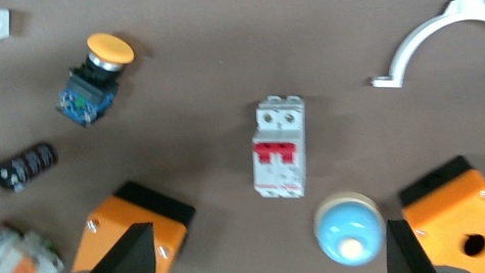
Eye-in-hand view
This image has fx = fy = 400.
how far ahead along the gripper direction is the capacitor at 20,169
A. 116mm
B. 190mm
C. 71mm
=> B. 190mm
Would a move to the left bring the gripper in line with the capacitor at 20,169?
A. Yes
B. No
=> A. Yes
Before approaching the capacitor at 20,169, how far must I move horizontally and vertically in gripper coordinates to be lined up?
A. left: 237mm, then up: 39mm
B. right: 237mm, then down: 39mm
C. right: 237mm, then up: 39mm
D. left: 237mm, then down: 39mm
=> D. left: 237mm, then down: 39mm
